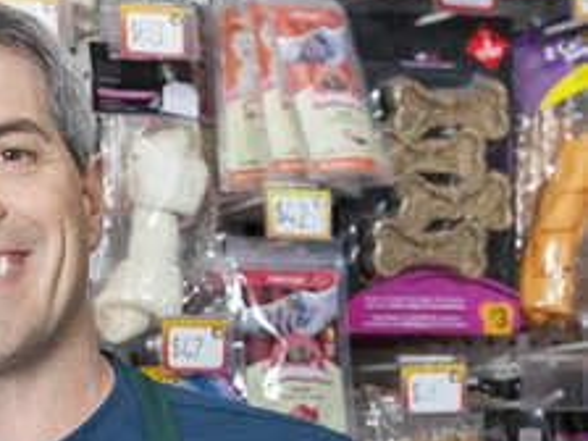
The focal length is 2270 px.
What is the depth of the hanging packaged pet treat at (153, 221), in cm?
315.2
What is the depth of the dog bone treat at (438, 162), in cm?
340.0
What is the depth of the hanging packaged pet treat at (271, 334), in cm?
323.8
